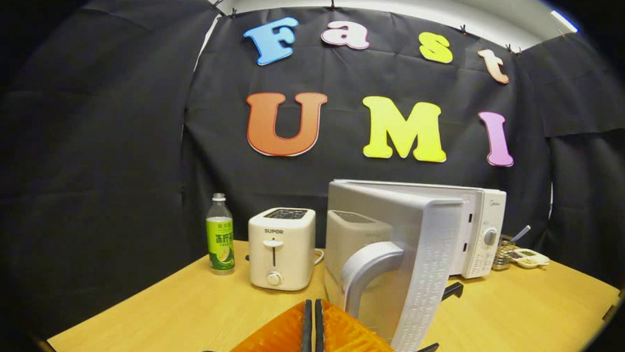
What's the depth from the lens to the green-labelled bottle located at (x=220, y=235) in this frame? Depth: 42.9cm.
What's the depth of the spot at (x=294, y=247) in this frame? Depth: 37.9cm.
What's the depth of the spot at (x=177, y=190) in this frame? Depth: 71.7cm.
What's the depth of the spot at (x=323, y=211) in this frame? Depth: 75.8cm.
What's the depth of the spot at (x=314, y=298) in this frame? Depth: 35.4cm.
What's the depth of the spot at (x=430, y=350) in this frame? Depth: 16.3cm.
